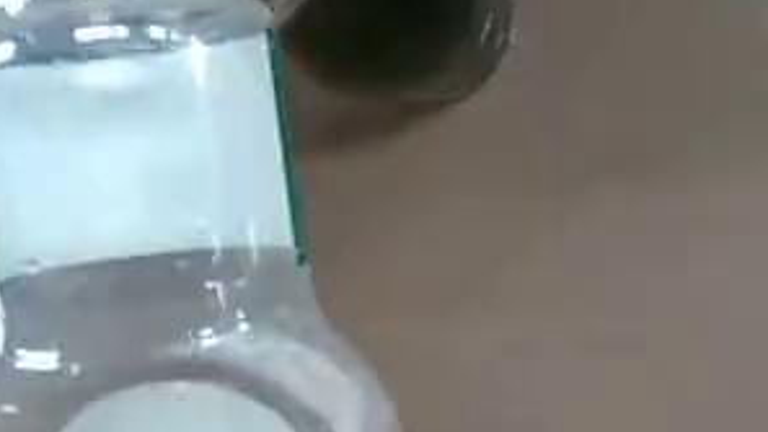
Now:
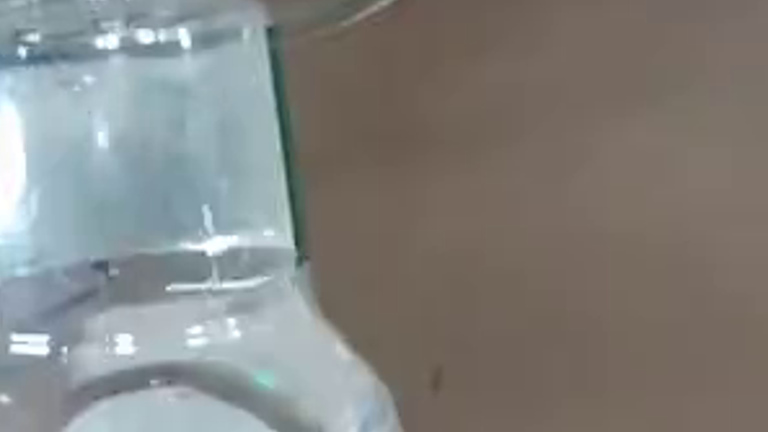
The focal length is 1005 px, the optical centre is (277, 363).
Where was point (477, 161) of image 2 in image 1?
hidden
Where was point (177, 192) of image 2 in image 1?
moved
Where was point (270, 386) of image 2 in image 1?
moved
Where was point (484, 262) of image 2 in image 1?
out of view
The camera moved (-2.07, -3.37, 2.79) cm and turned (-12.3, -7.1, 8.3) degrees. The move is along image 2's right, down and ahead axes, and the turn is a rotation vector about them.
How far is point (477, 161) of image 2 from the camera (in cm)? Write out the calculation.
In image 1: hidden, so can't triangulate
Depth ~ 52.0 cm
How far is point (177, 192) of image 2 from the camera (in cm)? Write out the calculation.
In image 1: it moved, so can't triangulate
Depth ~ 10.6 cm
